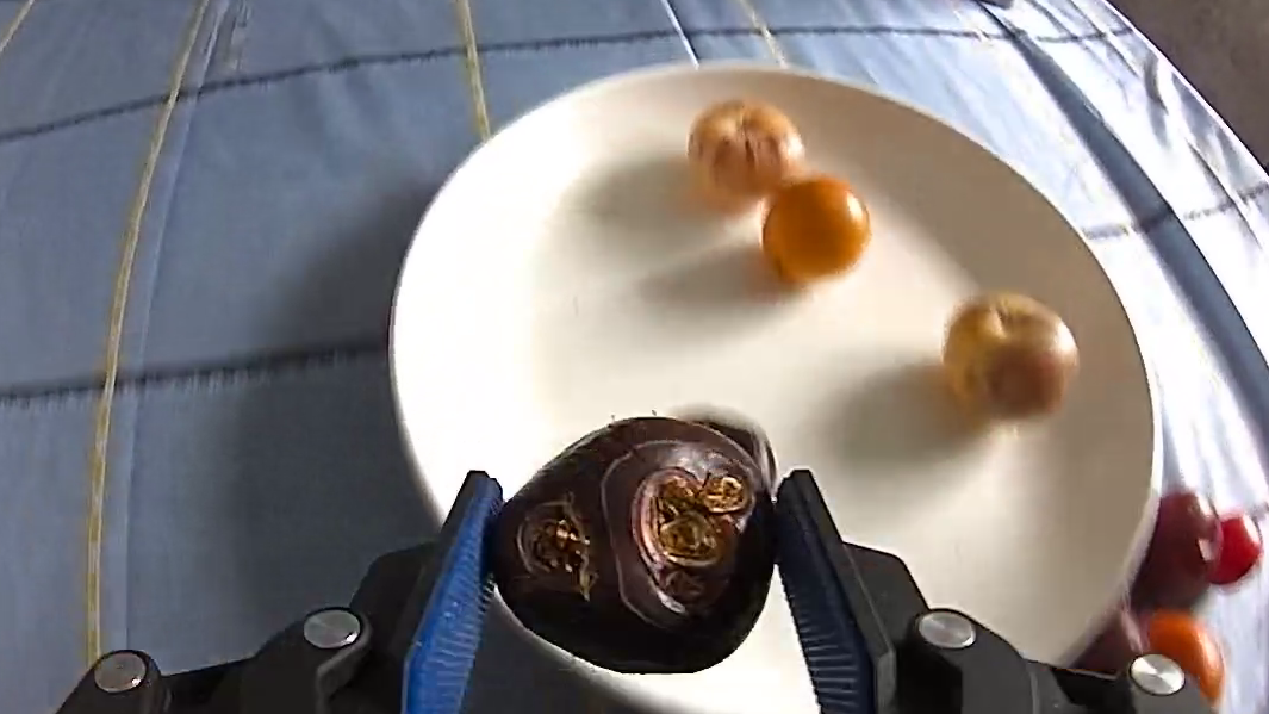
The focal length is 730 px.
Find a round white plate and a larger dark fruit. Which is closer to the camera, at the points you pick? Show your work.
Round white plate: at (571, 291), depth ≈ 24.9 cm
Larger dark fruit: at (636, 544), depth ≈ 10.4 cm
Comparison: 10.4 < 24.9
Answer: larger dark fruit
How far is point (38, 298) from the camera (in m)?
0.229
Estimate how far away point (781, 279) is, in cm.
26.2
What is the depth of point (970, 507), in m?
0.211
